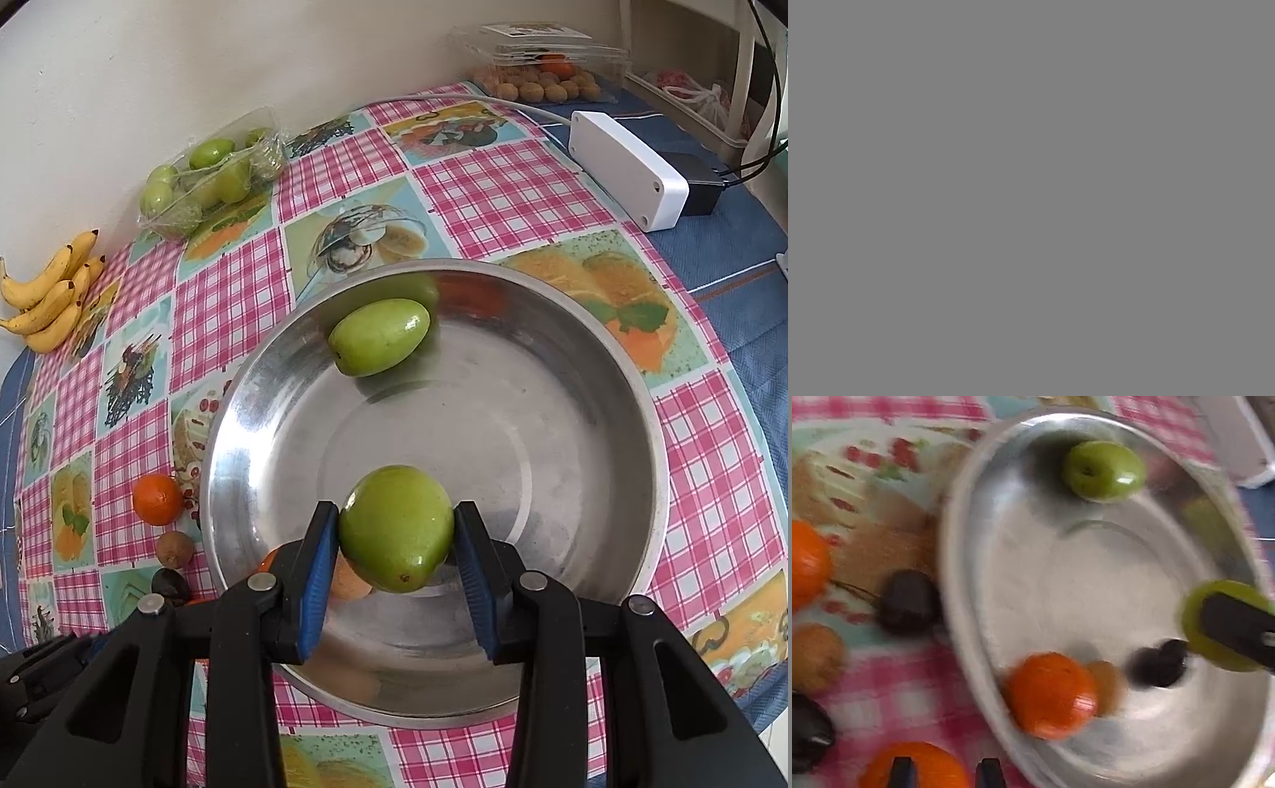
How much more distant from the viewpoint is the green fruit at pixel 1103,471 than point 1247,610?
3.1 inches

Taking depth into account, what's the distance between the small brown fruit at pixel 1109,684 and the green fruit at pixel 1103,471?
4.5 inches

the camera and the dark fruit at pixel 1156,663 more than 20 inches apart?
no

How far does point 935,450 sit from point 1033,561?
3.1 inches

